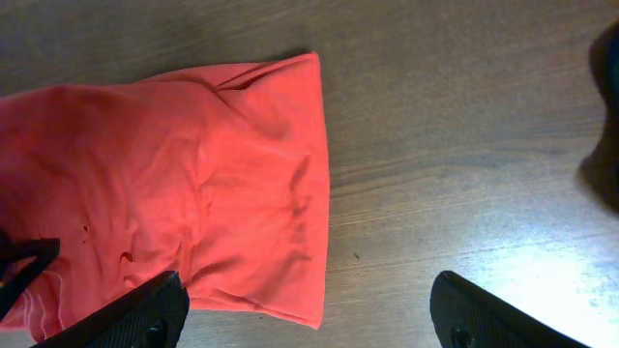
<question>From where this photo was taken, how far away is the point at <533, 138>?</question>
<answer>26.7 cm.</answer>
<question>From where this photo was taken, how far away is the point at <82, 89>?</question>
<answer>30.2 cm.</answer>
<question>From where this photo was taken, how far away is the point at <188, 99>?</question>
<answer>29.3 cm.</answer>
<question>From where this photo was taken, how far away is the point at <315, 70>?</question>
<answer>28.5 cm.</answer>
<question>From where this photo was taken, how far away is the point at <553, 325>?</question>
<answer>27.5 cm.</answer>
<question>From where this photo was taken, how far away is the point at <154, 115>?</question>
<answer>29.3 cm.</answer>
